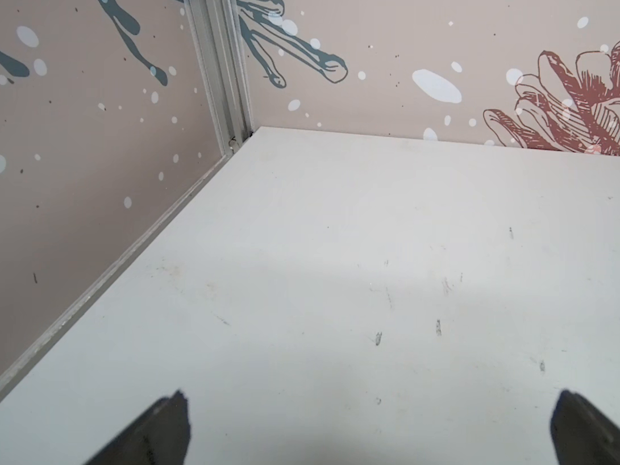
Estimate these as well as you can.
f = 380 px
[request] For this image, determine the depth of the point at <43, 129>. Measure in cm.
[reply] 32.4 cm
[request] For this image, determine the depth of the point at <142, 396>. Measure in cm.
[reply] 24.2 cm
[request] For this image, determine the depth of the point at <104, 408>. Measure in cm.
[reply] 24.0 cm
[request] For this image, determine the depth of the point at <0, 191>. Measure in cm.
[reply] 30.4 cm
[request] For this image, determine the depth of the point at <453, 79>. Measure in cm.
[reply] 42.8 cm
